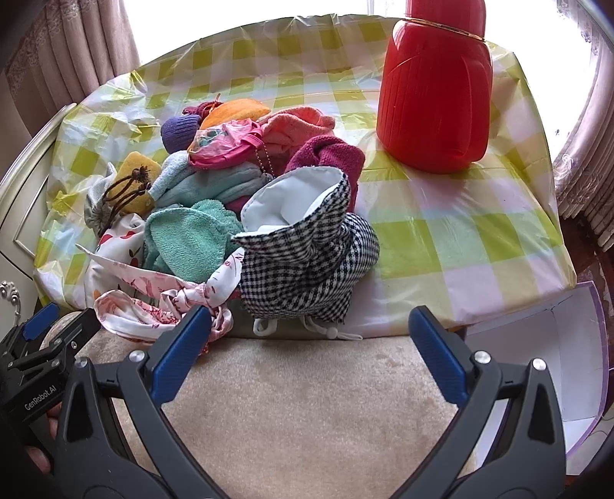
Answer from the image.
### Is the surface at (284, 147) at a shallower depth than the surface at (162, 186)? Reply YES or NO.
NO

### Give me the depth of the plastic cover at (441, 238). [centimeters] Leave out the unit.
19.4

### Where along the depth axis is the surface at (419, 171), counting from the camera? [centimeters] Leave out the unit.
24.5

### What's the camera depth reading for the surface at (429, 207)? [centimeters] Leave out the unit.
21.5

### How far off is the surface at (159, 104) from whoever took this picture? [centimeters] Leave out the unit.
42.0

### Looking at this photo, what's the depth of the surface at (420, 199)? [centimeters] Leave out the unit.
22.2

